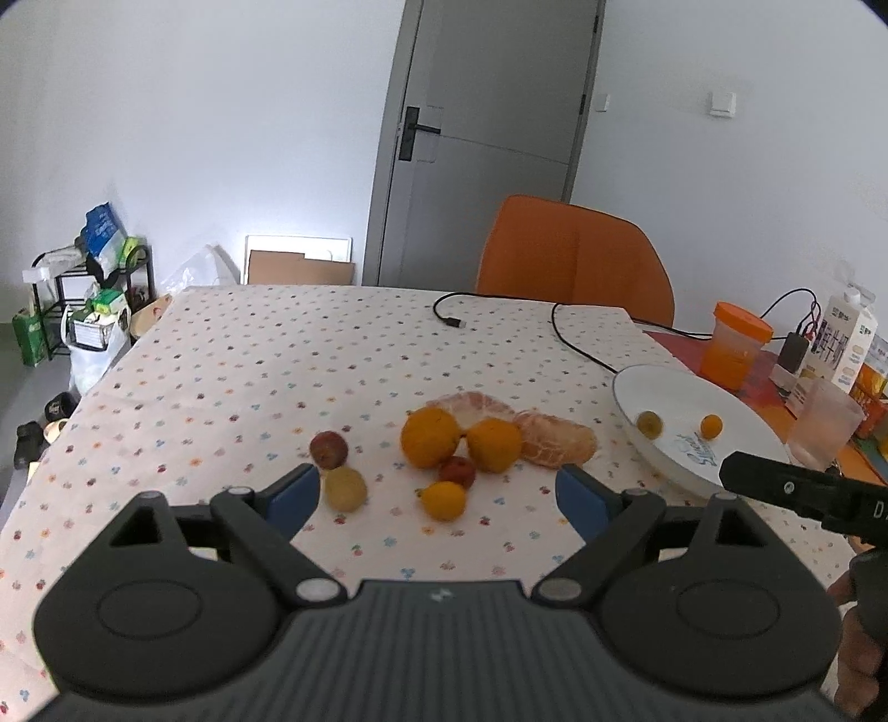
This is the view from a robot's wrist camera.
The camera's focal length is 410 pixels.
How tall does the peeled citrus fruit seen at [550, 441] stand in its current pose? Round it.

Around 3 cm

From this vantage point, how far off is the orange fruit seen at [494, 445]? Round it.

Around 28 cm

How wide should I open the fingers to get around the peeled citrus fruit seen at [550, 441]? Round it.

Around 4 cm

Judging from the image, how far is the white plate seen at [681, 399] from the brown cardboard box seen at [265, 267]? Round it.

Around 160 cm

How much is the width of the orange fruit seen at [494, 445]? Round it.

Around 4 cm

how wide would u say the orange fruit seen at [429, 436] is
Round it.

Around 4 cm

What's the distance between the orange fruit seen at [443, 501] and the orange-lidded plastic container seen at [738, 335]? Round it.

Around 49 cm

